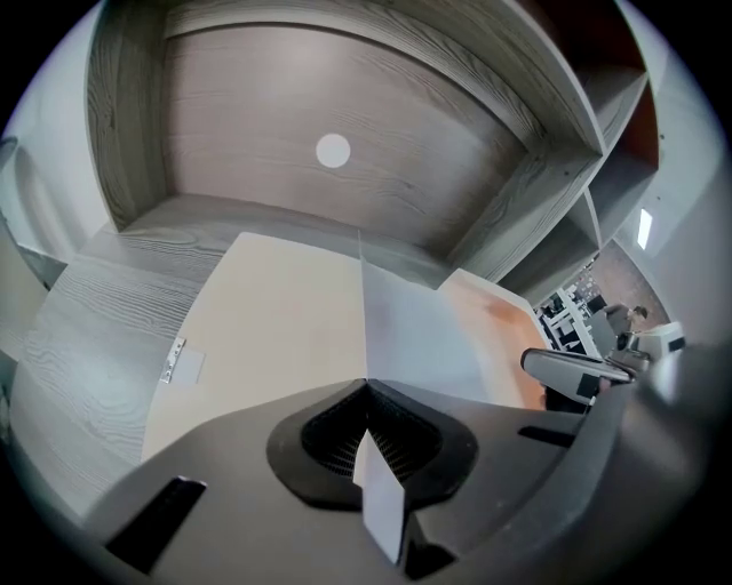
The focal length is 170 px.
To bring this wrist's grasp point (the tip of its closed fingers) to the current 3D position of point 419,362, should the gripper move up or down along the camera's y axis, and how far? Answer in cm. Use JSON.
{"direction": "down", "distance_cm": 2.4}

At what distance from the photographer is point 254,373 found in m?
0.11

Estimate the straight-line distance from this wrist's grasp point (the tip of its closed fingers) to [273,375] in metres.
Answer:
0.08

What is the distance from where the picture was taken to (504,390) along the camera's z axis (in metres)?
0.20

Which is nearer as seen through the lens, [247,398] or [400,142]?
[247,398]

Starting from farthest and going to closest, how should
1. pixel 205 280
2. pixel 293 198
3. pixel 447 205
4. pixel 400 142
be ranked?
pixel 447 205, pixel 293 198, pixel 400 142, pixel 205 280

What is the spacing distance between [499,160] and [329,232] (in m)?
0.33

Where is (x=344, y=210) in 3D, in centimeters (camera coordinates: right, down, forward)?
(-3.5, -14.8, 28.6)

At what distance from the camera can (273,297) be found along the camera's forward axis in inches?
6.12

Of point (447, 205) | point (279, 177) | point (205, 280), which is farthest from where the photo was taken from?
point (447, 205)

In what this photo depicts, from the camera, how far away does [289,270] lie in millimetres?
181

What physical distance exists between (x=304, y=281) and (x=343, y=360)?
0.09 m

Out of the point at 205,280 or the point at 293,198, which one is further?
the point at 293,198

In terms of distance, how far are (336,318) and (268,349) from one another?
0.07 m

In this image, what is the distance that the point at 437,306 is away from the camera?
250 mm

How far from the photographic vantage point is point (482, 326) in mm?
268

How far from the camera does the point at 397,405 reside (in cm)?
7.6

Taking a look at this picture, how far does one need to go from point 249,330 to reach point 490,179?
420 millimetres

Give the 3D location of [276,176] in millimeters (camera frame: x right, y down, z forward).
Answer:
(-140, -188, 225)

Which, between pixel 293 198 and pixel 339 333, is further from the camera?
pixel 293 198

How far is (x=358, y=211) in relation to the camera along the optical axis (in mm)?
290

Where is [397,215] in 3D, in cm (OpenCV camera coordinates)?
(6.1, -14.7, 29.9)

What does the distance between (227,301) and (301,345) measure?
0.08 metres

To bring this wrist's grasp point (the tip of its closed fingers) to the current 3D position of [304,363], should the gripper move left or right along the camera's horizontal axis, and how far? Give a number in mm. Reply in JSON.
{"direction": "left", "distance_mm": 58}

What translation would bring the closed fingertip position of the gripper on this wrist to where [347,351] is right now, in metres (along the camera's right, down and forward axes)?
(-0.024, 0.000, 0.046)

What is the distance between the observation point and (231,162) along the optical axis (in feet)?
0.63

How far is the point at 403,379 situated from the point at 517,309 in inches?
10.45
